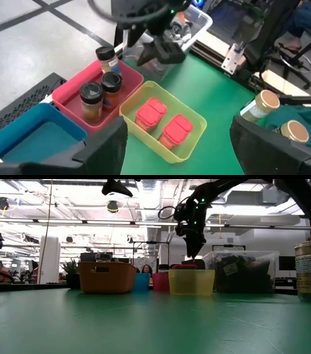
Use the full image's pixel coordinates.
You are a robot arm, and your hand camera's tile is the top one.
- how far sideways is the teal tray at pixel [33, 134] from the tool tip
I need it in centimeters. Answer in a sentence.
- Relative to the jaws, the side-to-side position of the teal tray at pixel [33, 134] is 27.9 cm left.
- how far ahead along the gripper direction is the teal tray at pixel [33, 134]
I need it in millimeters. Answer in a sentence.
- Moving straight along its axis, the tool tip reaches the level of the teal tray at pixel [33, 134] after 236 mm.
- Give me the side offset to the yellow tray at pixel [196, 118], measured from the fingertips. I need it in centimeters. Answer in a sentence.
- Measured sideways from the fingers, the position of the yellow tray at pixel [196, 118] is 7.8 cm right.
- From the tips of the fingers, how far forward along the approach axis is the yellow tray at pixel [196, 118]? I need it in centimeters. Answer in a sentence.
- Along the tool axis, the yellow tray at pixel [196, 118] sits beyond the tool tip by 32.0 cm.
